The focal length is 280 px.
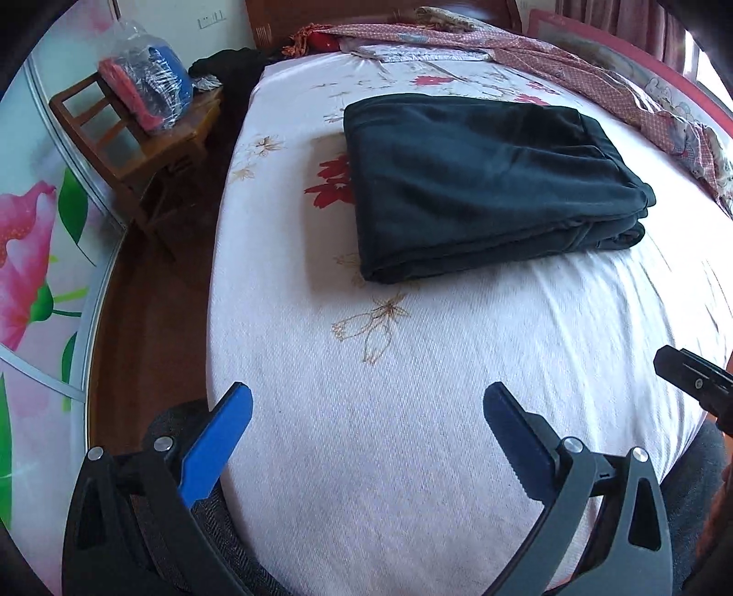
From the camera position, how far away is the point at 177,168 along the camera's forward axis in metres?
0.91

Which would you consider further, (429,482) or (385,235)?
(385,235)

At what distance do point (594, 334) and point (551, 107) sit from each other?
249 millimetres

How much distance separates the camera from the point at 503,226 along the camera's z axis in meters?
0.15

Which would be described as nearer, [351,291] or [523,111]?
[351,291]

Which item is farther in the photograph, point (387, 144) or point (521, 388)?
point (387, 144)

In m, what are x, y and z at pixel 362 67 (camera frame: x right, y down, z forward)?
(-0.011, -0.661, 0.564)

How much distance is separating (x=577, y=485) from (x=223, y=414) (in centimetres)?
11.2

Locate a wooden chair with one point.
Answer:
[138,138]

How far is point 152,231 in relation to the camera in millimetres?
802

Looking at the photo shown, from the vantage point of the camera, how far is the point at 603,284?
0.17 m

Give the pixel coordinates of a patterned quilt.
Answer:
[573,60]

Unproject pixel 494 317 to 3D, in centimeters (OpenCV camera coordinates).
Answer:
(8.2, 0.6, 16.9)

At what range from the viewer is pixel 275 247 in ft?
0.71

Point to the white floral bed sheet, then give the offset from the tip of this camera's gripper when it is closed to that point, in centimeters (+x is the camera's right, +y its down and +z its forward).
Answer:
[412,390], offset (2.6, 1.1, 2.1)

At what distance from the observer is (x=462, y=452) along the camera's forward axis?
0.430 feet

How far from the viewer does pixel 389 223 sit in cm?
16.8

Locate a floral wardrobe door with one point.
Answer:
(32, 252)

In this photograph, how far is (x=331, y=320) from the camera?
0.18 meters

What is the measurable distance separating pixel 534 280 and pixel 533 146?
153mm

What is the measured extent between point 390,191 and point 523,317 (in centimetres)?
12.2
